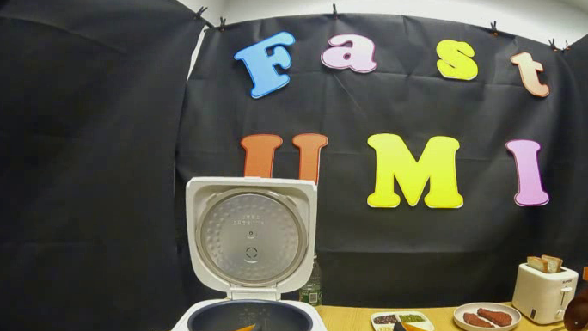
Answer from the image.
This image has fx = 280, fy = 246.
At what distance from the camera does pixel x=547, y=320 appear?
Along the camera's viewing axis, pixel x=547, y=320 is 34.3 cm out.
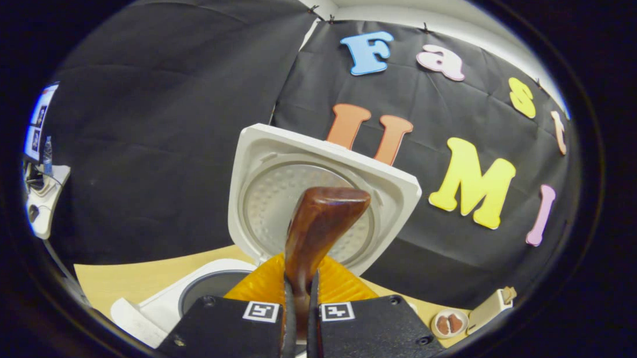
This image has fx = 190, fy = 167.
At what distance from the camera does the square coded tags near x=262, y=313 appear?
Along the camera's viewing axis, the square coded tags near x=262, y=313 is 5.7 cm out.
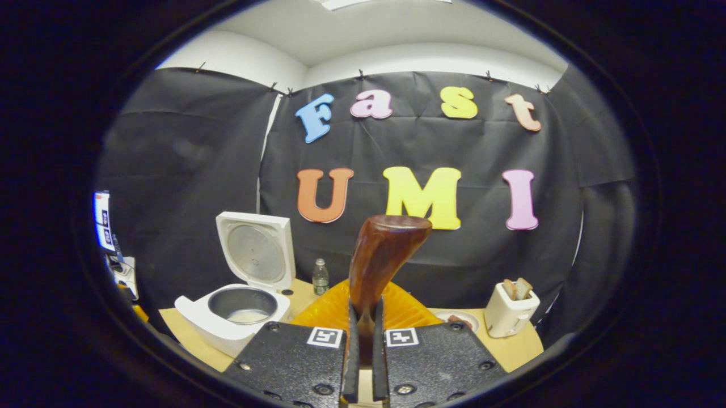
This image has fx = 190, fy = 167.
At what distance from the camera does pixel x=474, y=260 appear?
Along the camera's viewing axis, pixel x=474, y=260 is 65.6 cm out.
